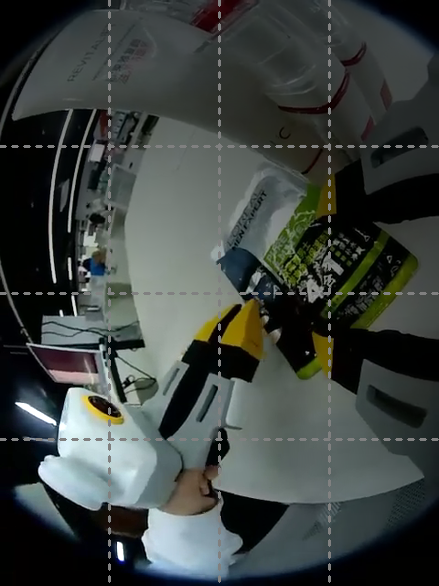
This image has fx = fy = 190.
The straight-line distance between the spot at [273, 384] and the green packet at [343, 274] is 11.3 cm.
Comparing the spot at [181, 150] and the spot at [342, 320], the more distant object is the spot at [181, 150].
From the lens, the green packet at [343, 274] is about 10.9 cm away.
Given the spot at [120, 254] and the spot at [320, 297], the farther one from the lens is the spot at [120, 254].
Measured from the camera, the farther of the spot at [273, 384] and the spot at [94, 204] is the spot at [94, 204].
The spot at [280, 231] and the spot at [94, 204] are 543.2 cm apart.
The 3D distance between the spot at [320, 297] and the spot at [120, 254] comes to 262.9 cm.
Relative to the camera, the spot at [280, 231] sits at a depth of 14.7 cm.
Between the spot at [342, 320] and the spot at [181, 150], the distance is 41.3 cm.
